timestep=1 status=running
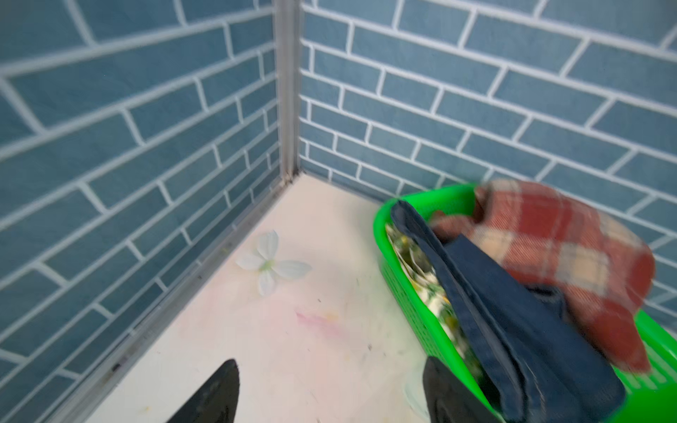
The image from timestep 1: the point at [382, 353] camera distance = 320 millimeters
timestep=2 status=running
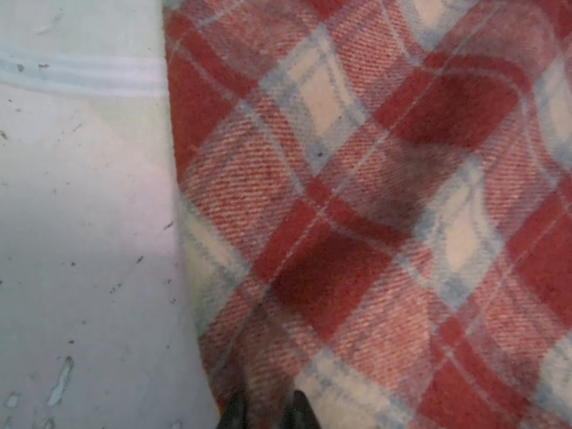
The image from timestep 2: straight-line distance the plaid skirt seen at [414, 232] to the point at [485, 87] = 74 millimeters
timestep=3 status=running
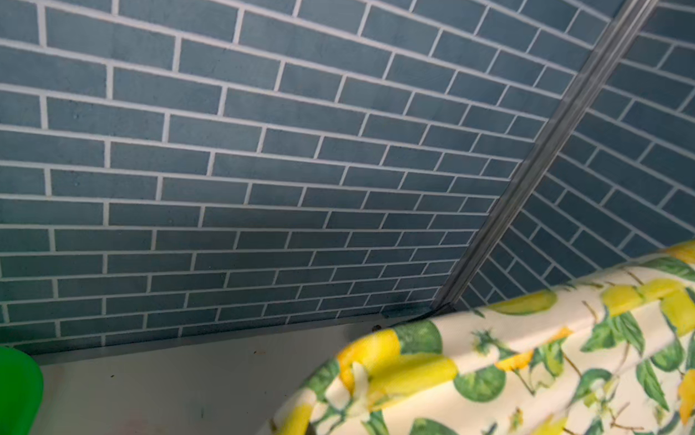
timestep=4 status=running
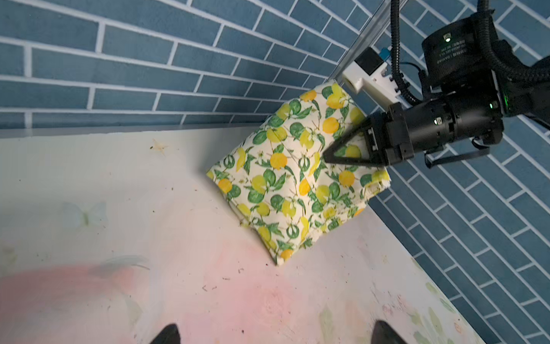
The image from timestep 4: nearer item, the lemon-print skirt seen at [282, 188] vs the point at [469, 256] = The lemon-print skirt seen at [282, 188]
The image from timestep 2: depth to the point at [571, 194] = 137 millimeters
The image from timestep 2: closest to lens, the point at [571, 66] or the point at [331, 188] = The point at [331, 188]
